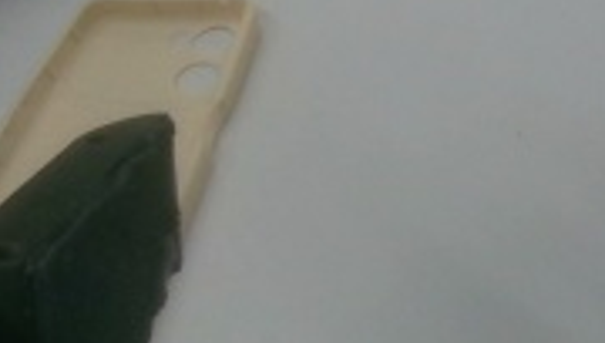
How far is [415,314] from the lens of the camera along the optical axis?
0.693 ft

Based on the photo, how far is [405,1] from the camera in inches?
11.55

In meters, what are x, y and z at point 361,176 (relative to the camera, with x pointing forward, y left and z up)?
(0.245, -0.020, -0.001)

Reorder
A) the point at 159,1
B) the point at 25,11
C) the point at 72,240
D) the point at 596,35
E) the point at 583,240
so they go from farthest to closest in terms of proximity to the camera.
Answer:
the point at 25,11, the point at 159,1, the point at 596,35, the point at 583,240, the point at 72,240

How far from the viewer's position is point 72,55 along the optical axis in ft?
1.018

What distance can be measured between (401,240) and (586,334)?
0.060 metres

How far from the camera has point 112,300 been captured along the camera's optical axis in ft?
0.266

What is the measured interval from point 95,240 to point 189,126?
0.199 meters

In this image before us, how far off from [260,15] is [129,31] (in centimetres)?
5.6

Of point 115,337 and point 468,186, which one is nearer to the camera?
point 115,337

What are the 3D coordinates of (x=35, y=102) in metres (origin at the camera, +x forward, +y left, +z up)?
(0.295, 0.102, 0.027)

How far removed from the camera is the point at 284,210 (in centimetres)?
24.3

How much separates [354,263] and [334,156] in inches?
1.69

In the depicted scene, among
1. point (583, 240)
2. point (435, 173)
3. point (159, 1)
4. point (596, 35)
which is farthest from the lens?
point (159, 1)

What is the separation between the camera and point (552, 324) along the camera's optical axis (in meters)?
0.200

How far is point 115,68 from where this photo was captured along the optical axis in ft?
0.986

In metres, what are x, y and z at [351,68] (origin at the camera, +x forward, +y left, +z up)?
(0.276, -0.019, 0.039)

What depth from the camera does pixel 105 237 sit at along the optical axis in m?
0.079

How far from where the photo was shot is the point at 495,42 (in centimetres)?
27.0

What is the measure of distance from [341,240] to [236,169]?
0.048 metres

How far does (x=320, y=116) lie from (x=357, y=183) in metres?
0.034

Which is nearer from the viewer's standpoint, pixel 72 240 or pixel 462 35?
pixel 72 240

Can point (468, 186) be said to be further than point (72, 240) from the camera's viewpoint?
Yes
